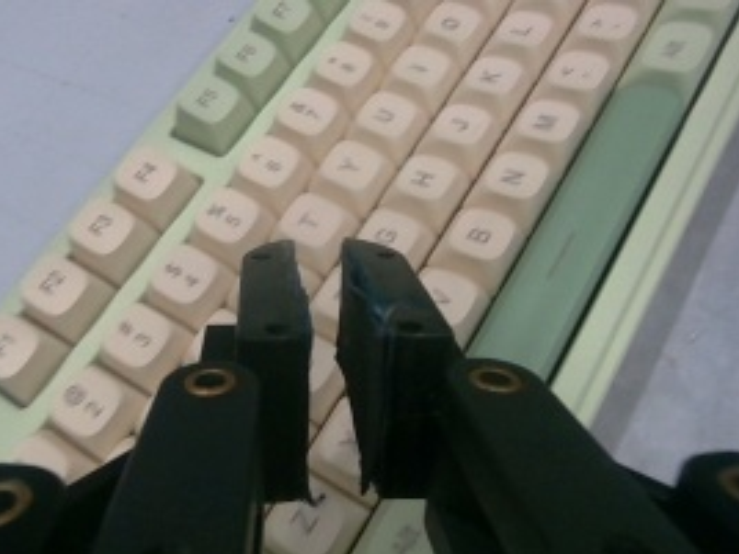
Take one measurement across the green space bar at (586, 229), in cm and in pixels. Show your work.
True size: about 1.7 cm
Opposite edges: (550, 209), (617, 247)
Apparent size = sqrt((617 - 550)^2 + (247 - 209)^2) = 77 px
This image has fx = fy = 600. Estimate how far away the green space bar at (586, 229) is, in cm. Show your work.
Depth = focal length * true size / apparent size = 600 * 1.7 / 77 = 13.2 cm
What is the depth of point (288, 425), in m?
0.086
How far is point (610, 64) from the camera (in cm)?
15.5
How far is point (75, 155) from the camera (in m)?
0.224
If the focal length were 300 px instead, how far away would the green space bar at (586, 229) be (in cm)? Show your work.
Depth = focal length * true size / apparent size = 300 * 1.7 / 77 = 6.6 cm
